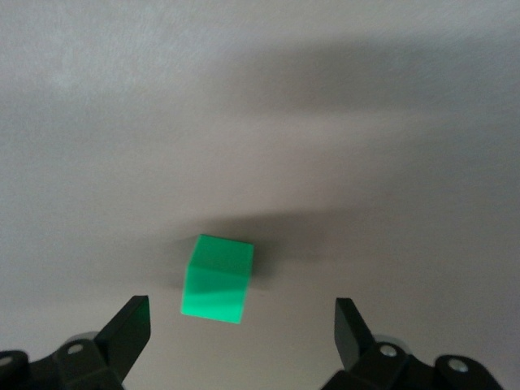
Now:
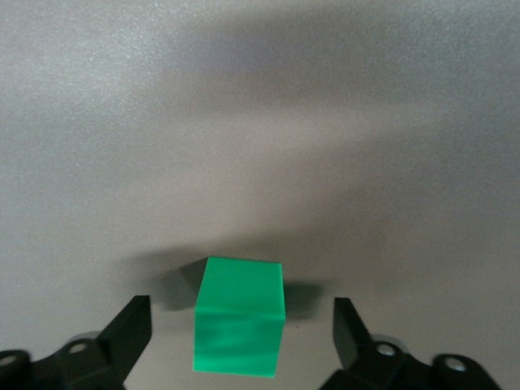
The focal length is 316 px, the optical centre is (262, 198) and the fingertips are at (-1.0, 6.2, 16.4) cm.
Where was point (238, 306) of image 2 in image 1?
[216, 268]
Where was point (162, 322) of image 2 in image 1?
[157, 280]
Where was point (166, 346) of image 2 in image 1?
[159, 296]
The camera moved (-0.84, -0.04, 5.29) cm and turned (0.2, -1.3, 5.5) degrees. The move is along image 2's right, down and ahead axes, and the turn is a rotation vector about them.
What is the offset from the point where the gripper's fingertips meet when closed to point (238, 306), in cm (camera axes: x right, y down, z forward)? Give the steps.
Match in image 1: (216, 268)
Lens distortion: small
Without the rotation = (216, 268) rotated by (-0.2, 1.3, -5.5) degrees = (230, 273)
Parallax in y = 273 − 306 = -33 px
Pixels from centre = 273 − 198 = 75 px
Depth = (focal length × move down − pixels from centre × move ahead) / parallax = (316 × (-0.04) − 75 × 5.29) / (-33) = (-12.64 − 396.75) / (-33) = -409.39 / (-33) = 12.4 cm
Right of the camera = (x − centre x) × depth / focal length = (238 − 262) × 12.4 / 316 = -0.9 cm
Down from the camera = (y − centre y) × depth / focal length = (306 − 198) × 12.4 / 316 = 4.2 cm
From the fingertips = (right, down, depth) − fingertips = (-0.9, 4.2, 12.4) − (-1.0, 6.2, 16.4) = (0.1, -2.0, -4.0) cm
Is that point where the fingertips would close? no
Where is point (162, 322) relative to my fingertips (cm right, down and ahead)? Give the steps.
Match in image 1: (157, 280)
Lens distortion: small
Without the rotation = (157, 280) rotated by (-0.2, 1.3, -5.5) degrees = (173, 290)
Parallax in y = 290 − 322 = -32 px
Pixels from centre = 290 − 198 = 92 px
Depth = (focal length × move down − pixels from centre × move ahead) / parallax = (316 × (-0.04) − 92 × 5.29) / (-32) = (-12.64 − 486.68) / (-32) = -499.32 / (-32) = 15.6 cm
Right of the camera = (x − centre x) × depth / focal length = (162 − 262) × 15.6 / 316 = -4.9 cm
Down from the camera = (y − centre y) × depth / focal length = (322 − 198) × 15.6 / 316 = 6.1 cm
From the fingertips = (right, down, depth) − fingertips = (-4.9, 6.1, 15.6) − (-1.0, 6.2, 16.4) = (-3.9, -0.1, -0.8) cm
Is that point where the fingertips would close? maybe
